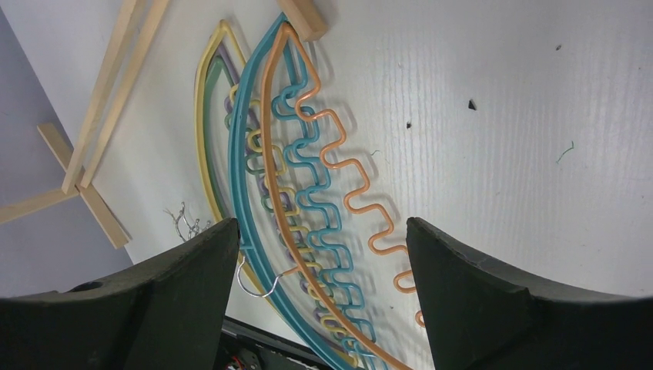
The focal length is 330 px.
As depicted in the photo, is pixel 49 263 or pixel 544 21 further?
pixel 49 263

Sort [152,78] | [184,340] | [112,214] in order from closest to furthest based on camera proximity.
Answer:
1. [184,340]
2. [152,78]
3. [112,214]

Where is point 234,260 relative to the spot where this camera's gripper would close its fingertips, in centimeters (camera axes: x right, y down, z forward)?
(-3.7, 1.5, -0.8)

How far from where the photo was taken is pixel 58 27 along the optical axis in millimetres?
457

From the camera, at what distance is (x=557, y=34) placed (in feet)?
0.629

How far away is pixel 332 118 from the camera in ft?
0.910

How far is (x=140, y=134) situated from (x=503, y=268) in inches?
19.57

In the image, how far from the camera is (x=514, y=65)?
209 mm

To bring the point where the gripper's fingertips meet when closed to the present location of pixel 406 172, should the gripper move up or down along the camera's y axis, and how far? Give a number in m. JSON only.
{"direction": "up", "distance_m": 0.029}

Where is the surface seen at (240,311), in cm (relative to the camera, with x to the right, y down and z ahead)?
(-14.0, 20.6, 55.0)

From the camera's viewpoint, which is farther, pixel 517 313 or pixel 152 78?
pixel 152 78

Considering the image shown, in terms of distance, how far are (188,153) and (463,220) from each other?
33.7 cm

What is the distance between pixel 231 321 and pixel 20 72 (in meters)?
0.589

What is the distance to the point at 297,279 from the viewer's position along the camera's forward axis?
429mm

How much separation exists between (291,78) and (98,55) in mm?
318

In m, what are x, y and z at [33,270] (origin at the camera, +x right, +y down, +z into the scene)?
(-0.558, 0.162, 0.633)

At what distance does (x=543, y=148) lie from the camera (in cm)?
22.1

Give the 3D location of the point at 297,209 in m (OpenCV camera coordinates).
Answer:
(-0.029, 0.024, 0.355)

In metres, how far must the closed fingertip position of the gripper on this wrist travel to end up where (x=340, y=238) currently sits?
0.201

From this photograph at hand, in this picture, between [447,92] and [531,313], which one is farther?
[447,92]

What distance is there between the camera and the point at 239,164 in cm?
33.3

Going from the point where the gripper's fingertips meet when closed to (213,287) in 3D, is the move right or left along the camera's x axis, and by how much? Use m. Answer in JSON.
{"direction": "left", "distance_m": 0.037}

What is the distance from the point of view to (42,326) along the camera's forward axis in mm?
49

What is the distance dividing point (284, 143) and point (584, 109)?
0.238 m

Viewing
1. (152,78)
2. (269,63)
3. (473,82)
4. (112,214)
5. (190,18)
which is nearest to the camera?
(473,82)

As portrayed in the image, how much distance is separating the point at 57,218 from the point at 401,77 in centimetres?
73.4

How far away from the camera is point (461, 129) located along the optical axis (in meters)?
0.243
